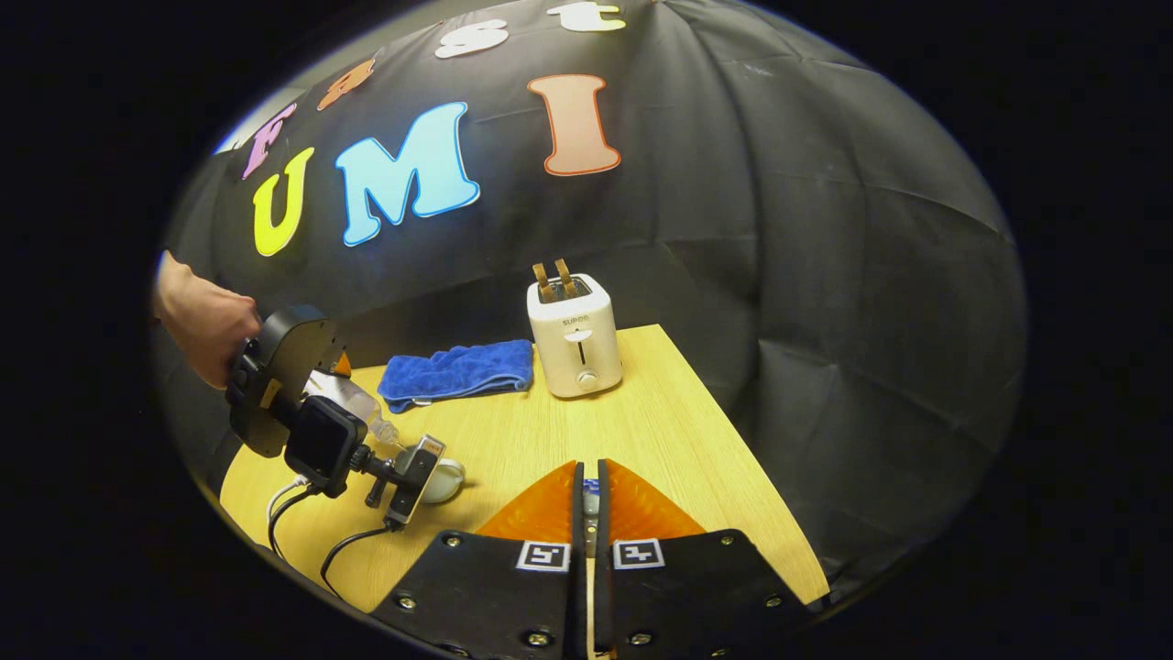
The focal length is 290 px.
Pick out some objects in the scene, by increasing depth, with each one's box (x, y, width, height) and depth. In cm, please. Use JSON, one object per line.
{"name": "white toaster", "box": [527, 273, 95, 125], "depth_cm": 39.4}
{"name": "blue letter M", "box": [335, 102, 144, 145], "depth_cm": 42.5}
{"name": "blue towel", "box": [377, 340, 156, 73], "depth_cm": 51.8}

